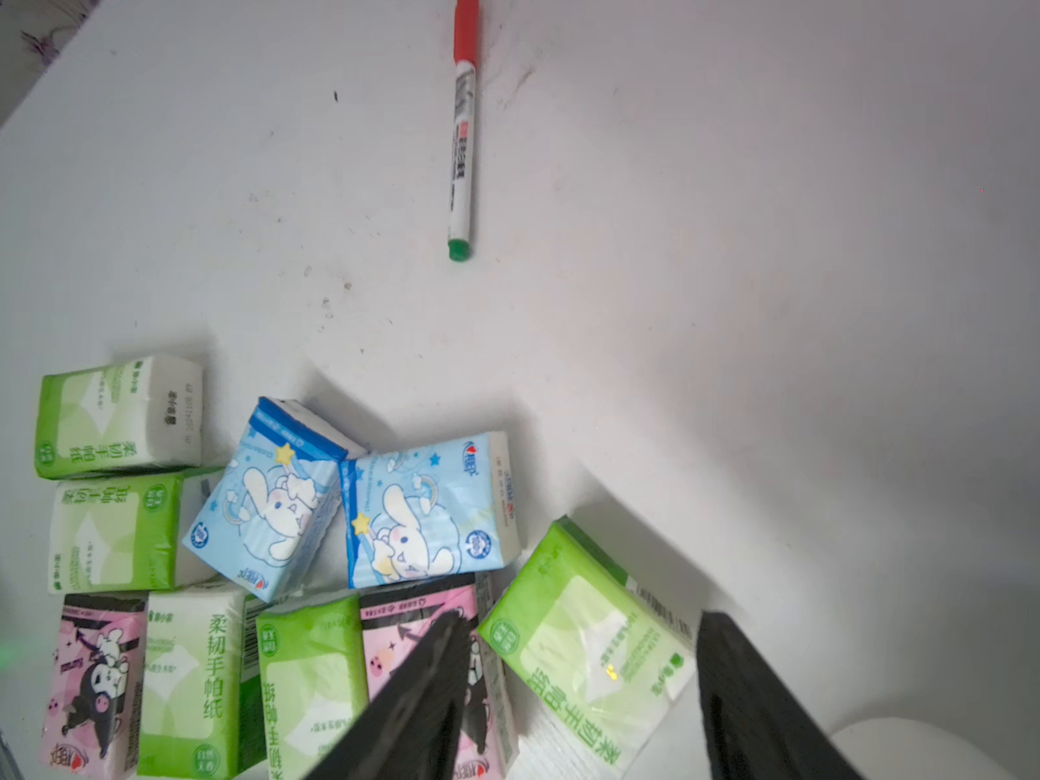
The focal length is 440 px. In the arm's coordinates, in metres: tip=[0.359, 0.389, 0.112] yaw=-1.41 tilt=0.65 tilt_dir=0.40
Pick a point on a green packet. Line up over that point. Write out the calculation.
Green packet: at (582, 632)
Going straight down, the gripper lands at: (609, 561)
Error right in the image ≈ -0.010 m
Error up in the image ≈ -0.023 m
Image right, in the arm's axes = (cos(yaw), sin(yaw)) = (cos(-1.41), sin(-1.41)) = (0.160, -0.987)
Image up, in the arm's axes = (-sin(yaw), cos(yaw)) = (0.987, 0.160)
Move = error right × image right + error up × image up = -0.010 × (0.160, -0.987) + (-0.023) × (0.987, 0.160) = (-0.024, 0.006) m
Goal = tip + move = (0.359, 0.389) + (-0.024, 0.006) = (0.335, 0.395) m
Distance to move = √((-0.024)² + 0.006²) = 0.025 m
Lined up before the move (within 0.02 m)? 0.025 ≥ 0.02, so no
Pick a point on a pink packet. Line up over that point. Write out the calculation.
Pink packet: at (101, 648)
Going straight down, the gripper lands at: (609, 561)
Error right in the image ≈ -0.244 m
Error up in the image ≈ -0.047 m
Image right, in the arm's axes = (cos(yaw), sin(yaw)) = (cos(-1.41), sin(-1.41)) = (0.160, -0.987)
Image up, in the arm's axes = (-sin(yaw), cos(yaw)) = (0.987, 0.160)
Move = error right × image right + error up × image up = -0.244 × (0.160, -0.987) + (-0.047) × (0.987, 0.160) = (-0.085, 0.233) m
Goal = tip + move = (0.359, 0.389) + (-0.085, 0.233) = (0.274, 0.622) m
Distance to move = √((-0.085)² + 0.233²) = 0.248 m
Lined up before the move (within 0.02 m)? 0.248 ≥ 0.02, so no
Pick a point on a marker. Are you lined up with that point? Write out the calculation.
Marker: at (469, 52)
Going straight down, the gripper lands at: (609, 561)
Error right in the image ≈ -0.073 m
Error up in the image ≈ 0.236 m
Image right, in the arm's axes = (cos(yaw), sin(yaw)) = (cos(-1.41), sin(-1.41)) = (0.160, -0.987)
Image up, in the arm's axes = (-sin(yaw), cos(yaw)) = (0.987, 0.160)
Move = error right × image right + error up × image up = -0.073 × (0.160, -0.987) + 0.236 × (0.987, 0.160) = (0.221, 0.110) m
Goal = tip + move = (0.359, 0.389) + (0.221, 0.110) = (0.580, 0.499) m
Distance to move = √(0.221² + 0.110²) = 0.247 m
Lined up (within 0.02 m)? 0.247 ≥ 0.02, so no
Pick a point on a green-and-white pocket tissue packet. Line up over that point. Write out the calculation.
Green-and-white pocket tissue packet: at (123, 521)
Going straight down, the gripper lands at: (609, 561)
Error right in the image ≈ -0.240 m
Error up in the image ≈ 0.008 m
Image right, in the arm's axes = (cos(yaw), sin(yaw)) = (cos(-1.41), sin(-1.41)) = (0.160, -0.987)
Image up, in the arm's axes = (-sin(yaw), cos(yaw)) = (0.987, 0.160)
Move = error right × image right + error up × image up = -0.240 × (0.160, -0.987) + 0.008 × (0.987, 0.160) = (-0.031, 0.238) m
Goal = tip + move = (0.359, 0.389) + (-0.031, 0.238) = (0.328, 0.627) m
Distance to move = √((-0.031)² + 0.238²) = 0.240 m
Lined up before the move (within 0.02 m)? 0.240 ≥ 0.02, so no
